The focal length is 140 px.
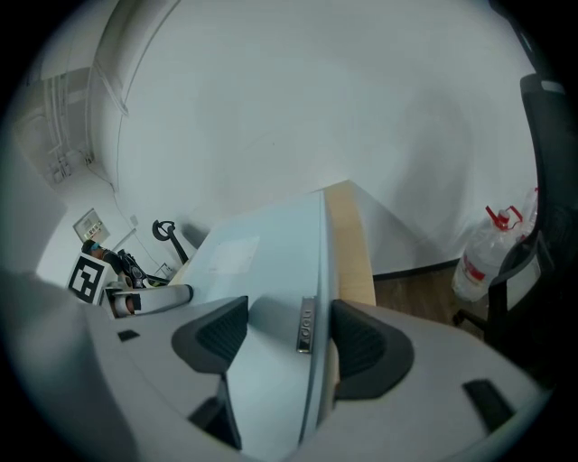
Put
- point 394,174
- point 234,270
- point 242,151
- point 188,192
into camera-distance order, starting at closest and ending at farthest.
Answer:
point 234,270, point 394,174, point 242,151, point 188,192

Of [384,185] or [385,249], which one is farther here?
[385,249]

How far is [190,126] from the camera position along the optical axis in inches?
19.52

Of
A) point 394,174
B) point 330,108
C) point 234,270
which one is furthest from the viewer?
point 394,174

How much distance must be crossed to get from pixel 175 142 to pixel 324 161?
82.9cm

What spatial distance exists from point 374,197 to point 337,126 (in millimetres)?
314

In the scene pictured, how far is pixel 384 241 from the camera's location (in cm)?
62.6

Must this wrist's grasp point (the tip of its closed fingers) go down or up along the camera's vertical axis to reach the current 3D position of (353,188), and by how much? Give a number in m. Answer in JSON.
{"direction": "up", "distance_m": 0.227}

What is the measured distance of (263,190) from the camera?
64.6 centimetres

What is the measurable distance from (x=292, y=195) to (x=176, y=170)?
781 millimetres

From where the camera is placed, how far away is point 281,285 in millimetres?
110

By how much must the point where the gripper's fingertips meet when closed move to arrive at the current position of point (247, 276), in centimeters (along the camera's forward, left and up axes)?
(1.8, 3.3, 0.8)

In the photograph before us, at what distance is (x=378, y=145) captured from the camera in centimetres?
38.7

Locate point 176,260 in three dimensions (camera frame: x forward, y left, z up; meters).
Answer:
(1.806, 1.828, -0.481)

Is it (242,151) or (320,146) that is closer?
(320,146)

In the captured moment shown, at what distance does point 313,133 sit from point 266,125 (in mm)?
185

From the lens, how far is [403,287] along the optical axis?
700 mm

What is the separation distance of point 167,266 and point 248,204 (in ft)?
8.125

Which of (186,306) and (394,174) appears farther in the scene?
(394,174)

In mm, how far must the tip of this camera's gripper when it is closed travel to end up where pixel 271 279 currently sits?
16

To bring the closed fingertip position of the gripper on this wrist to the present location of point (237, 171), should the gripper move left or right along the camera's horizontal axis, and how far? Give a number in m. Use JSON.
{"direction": "left", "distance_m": 0.250}

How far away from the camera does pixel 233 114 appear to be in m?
0.437

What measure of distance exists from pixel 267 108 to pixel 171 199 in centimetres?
102.8

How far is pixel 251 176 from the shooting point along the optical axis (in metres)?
0.610

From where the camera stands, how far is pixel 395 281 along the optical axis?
754mm

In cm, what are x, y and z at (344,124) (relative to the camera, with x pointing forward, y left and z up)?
(38.2, -18.8, 36.4)

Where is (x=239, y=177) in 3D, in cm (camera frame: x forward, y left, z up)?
(62.9, 24.8, 26.5)
